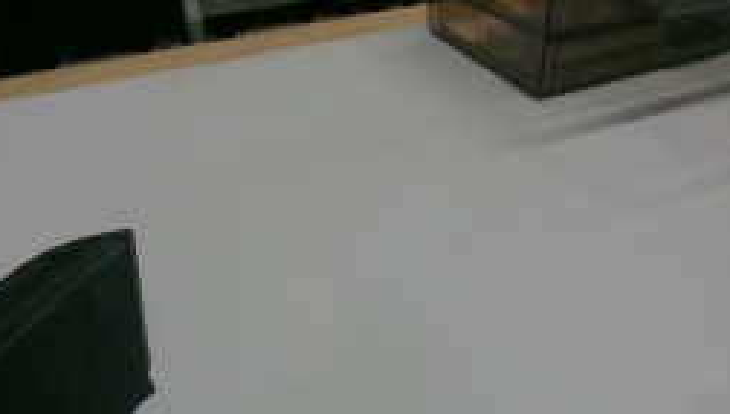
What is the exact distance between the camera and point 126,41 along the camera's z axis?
175.9 cm

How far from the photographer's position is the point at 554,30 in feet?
1.110

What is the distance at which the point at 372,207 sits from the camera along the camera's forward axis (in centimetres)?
28.3

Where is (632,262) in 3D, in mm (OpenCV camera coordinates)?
(105, 22, 242)

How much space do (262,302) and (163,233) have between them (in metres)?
0.067

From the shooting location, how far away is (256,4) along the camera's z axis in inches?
72.87

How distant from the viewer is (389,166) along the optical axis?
31.0cm

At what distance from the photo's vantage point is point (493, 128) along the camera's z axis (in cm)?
33.6

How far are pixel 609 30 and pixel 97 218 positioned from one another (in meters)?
0.287

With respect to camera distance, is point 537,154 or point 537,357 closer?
point 537,357

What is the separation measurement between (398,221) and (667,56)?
23.0cm

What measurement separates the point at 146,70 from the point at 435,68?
0.214 m

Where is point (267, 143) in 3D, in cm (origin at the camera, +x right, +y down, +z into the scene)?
(-5.1, -3.3, 33.6)

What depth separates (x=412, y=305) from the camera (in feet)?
0.751

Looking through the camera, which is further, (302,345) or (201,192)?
(201,192)

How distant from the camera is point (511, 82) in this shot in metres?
0.380

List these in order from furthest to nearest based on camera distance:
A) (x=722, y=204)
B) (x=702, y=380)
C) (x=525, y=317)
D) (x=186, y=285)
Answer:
(x=722, y=204) > (x=186, y=285) > (x=525, y=317) > (x=702, y=380)

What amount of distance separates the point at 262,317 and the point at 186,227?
0.233 ft

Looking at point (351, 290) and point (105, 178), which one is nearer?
point (351, 290)

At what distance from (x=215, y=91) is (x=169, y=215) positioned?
131mm

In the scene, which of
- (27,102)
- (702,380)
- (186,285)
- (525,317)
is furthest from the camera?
(27,102)

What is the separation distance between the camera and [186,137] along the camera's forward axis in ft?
1.139

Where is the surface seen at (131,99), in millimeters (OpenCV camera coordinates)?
(-141, -65, 389)
